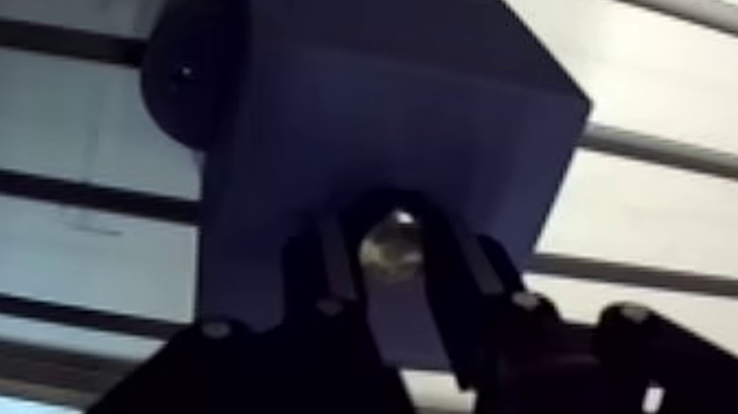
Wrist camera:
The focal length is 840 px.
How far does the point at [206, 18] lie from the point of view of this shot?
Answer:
8.5 inches
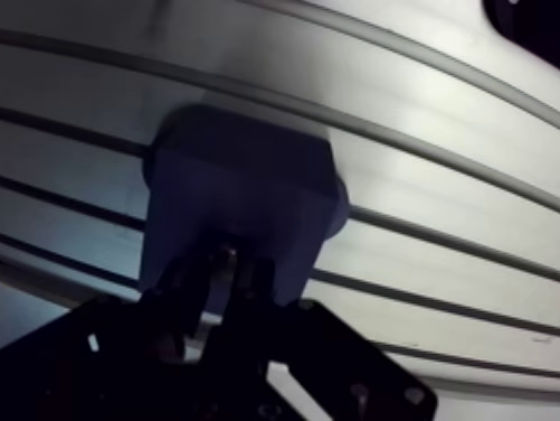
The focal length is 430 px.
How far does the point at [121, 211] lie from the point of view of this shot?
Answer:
10.2 inches
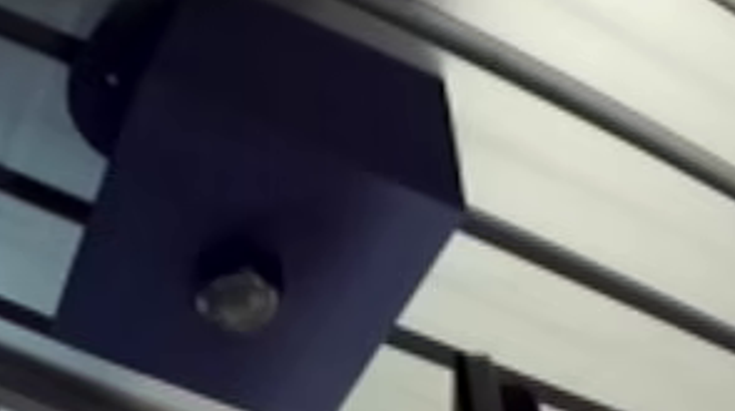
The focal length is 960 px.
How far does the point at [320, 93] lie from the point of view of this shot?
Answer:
8.7 inches
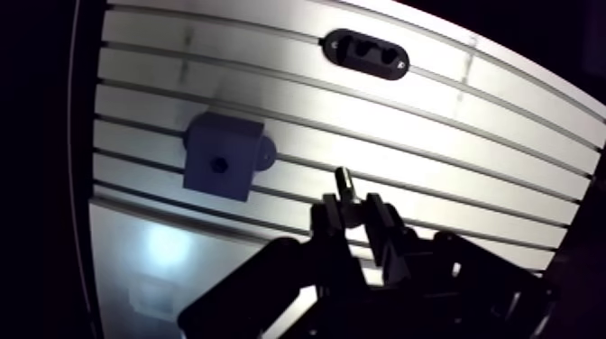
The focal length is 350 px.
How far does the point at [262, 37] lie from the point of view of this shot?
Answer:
15.0 inches
